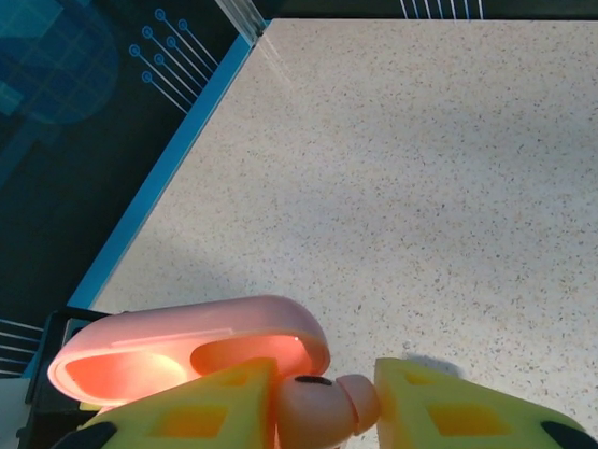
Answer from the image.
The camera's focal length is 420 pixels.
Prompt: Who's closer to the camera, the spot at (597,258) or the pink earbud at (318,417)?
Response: Going with the pink earbud at (318,417).

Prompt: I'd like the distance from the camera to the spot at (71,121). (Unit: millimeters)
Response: I'd estimate 626 mm.

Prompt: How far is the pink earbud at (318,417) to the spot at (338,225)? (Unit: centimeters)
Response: Somewhere around 43 cm.

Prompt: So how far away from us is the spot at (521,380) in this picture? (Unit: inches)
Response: It's about 14 in away.

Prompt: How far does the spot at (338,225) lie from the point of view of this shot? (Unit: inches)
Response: I'd say 20 in.

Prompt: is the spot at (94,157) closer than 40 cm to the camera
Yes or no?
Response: no

